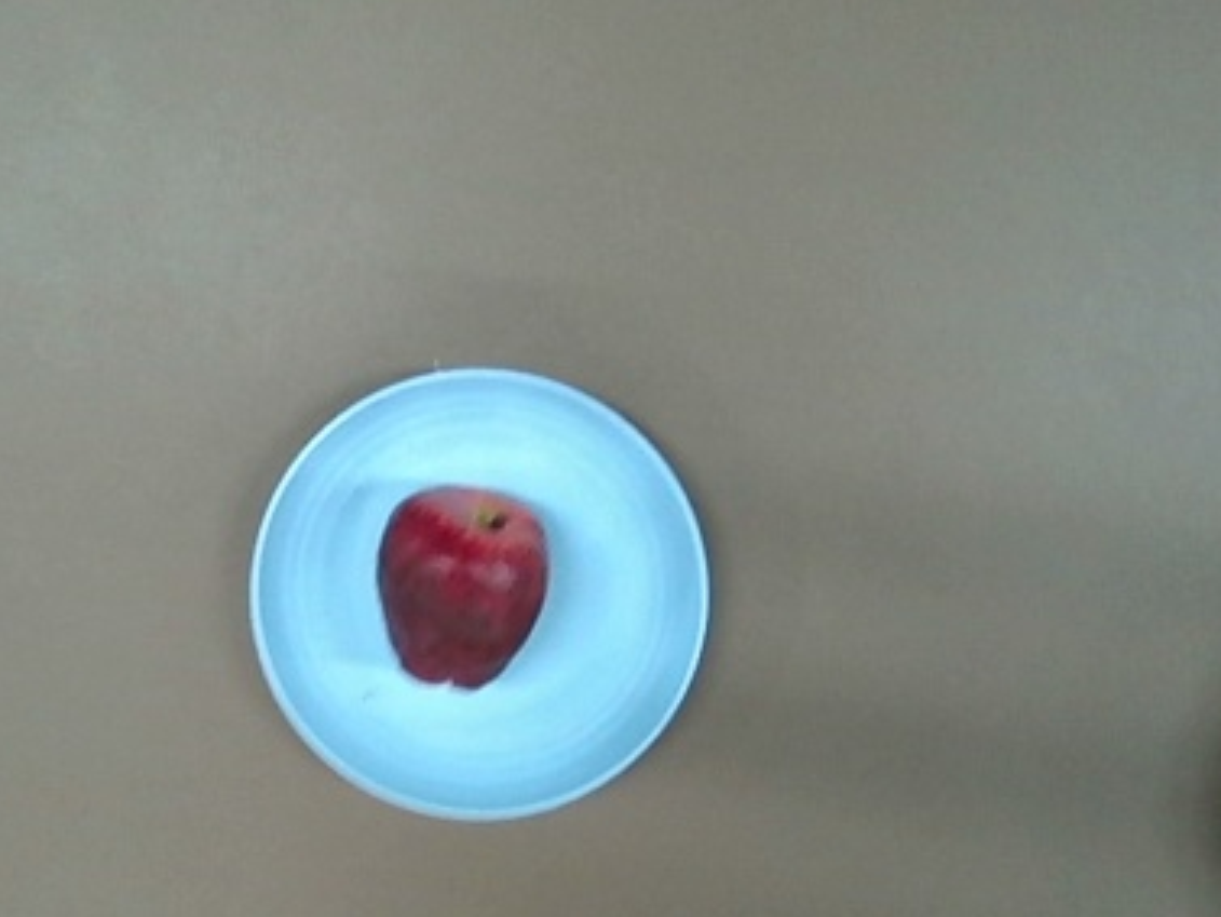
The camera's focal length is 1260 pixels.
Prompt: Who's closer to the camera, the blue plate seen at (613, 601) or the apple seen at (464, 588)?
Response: the apple

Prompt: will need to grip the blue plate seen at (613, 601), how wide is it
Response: 0.202 m

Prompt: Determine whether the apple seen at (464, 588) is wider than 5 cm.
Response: yes

